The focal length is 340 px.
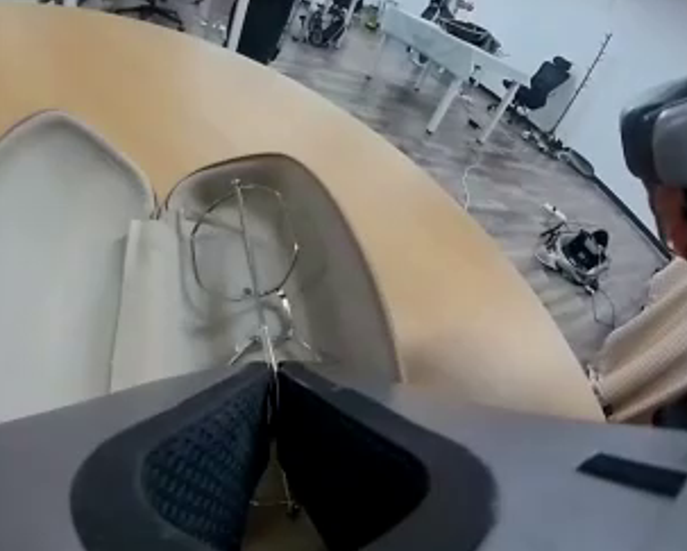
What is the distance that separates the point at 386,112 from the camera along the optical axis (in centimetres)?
264.4

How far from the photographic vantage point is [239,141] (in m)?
0.238

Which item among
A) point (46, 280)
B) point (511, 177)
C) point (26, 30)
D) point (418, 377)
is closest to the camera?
point (46, 280)

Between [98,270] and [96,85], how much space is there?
0.690 feet

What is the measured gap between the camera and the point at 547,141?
13.079ft

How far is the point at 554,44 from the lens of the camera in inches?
156.15

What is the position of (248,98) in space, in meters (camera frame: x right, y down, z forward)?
(-0.088, -0.169, 0.290)

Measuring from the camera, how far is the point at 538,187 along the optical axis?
2831mm

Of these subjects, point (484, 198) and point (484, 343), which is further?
point (484, 198)

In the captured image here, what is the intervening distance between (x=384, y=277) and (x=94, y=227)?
16.0 centimetres

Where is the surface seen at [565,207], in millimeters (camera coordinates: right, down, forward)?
(1937, -500, 2787)

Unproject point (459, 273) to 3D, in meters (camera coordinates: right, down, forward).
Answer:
(0.083, 0.000, 0.250)

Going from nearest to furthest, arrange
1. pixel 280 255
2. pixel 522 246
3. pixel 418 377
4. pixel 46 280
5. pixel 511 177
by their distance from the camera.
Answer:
pixel 46 280 → pixel 280 255 → pixel 418 377 → pixel 522 246 → pixel 511 177

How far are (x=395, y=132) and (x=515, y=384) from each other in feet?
8.236

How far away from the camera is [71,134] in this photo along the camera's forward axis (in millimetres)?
107

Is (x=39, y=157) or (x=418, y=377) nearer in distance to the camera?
(x=39, y=157)

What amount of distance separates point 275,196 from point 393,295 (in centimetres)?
9.3

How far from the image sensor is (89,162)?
0.118m

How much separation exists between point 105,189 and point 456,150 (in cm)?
288.7

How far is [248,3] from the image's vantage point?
4.622 ft

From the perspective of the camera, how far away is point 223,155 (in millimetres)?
219

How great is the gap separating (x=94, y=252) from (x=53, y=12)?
436 millimetres
